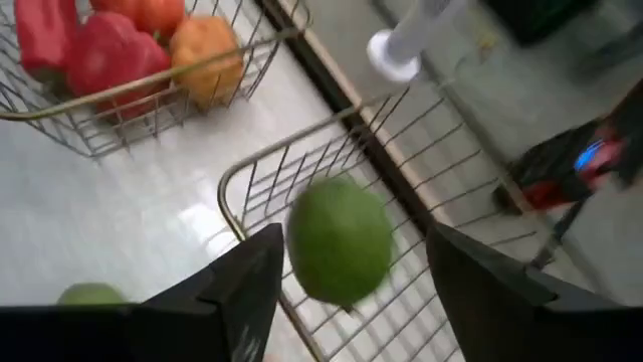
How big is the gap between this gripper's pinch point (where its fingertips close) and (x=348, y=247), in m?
0.014

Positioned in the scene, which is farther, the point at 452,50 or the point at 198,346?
the point at 452,50

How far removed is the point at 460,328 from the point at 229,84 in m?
0.299

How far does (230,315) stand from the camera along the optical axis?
6.2 centimetres

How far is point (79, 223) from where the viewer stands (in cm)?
27.0

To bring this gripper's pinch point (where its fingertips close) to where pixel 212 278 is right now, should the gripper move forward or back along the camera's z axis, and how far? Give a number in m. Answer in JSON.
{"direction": "back", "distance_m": 0.041}

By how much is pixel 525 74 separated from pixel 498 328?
2.491 m

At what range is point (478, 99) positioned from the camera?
1.826 m

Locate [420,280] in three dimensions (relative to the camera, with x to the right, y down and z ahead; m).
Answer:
(0.109, 0.110, 0.370)

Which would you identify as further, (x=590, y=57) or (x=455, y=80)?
(x=590, y=57)

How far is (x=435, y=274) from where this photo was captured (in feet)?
0.323

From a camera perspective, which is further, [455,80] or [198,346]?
[455,80]

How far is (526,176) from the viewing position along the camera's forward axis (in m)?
1.523

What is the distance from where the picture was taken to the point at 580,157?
1.347 m

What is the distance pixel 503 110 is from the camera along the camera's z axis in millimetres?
1875

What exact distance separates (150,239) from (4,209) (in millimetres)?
108

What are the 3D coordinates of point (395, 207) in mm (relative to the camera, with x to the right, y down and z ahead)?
(84, 30, 388)

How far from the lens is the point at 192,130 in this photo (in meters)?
0.333

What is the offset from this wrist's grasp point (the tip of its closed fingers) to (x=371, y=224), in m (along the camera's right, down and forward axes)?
(0.007, -0.002, 0.017)

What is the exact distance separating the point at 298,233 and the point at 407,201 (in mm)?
281

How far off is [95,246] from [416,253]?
31.8 centimetres

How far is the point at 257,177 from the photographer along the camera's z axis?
0.341 m

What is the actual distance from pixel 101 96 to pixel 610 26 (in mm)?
3469

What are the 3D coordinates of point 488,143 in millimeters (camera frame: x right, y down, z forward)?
(869, -209, 1722)

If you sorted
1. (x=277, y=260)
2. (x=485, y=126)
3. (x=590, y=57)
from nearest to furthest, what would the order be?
(x=277, y=260) → (x=485, y=126) → (x=590, y=57)

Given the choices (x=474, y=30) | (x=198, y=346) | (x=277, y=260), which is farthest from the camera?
(x=474, y=30)

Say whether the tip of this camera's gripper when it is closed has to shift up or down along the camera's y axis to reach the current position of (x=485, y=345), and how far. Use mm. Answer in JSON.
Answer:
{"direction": "down", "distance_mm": 19}
